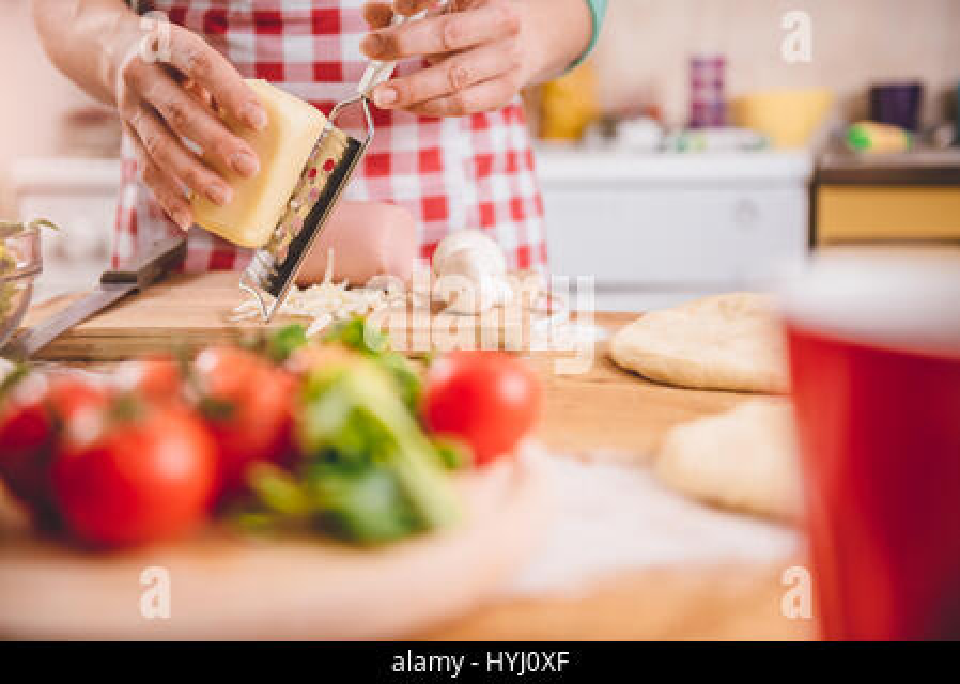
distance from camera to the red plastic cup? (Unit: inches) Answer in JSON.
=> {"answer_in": 20}
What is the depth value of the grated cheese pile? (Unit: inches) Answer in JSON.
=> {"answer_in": 38}
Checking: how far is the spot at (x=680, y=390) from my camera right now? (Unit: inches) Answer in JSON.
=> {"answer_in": 31}
